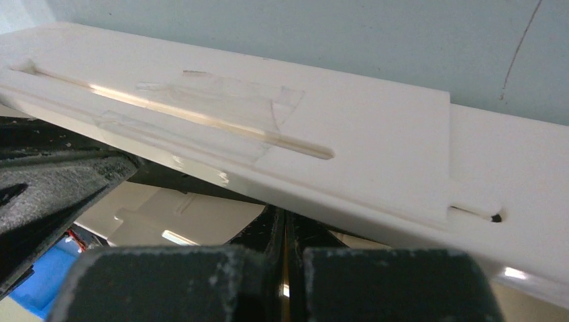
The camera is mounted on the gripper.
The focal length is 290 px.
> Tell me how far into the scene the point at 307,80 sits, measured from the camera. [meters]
0.094 meters.
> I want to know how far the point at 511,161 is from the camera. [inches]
2.7 inches.
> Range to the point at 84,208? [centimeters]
11.6 centimeters.
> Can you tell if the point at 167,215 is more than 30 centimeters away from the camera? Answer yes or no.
No.
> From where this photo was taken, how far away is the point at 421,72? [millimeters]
92 millimeters.
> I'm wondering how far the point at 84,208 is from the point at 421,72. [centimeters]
13.6 centimeters.
